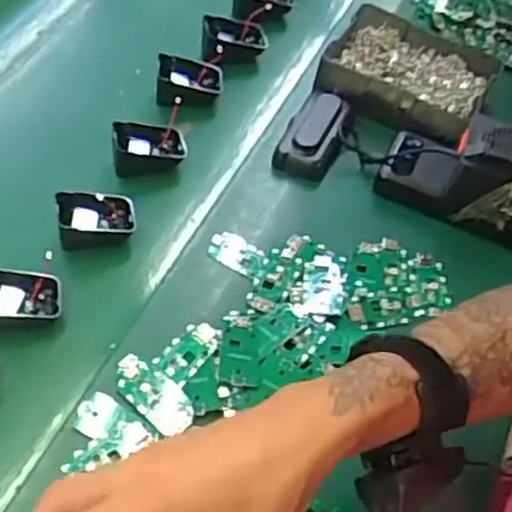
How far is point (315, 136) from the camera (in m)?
0.67
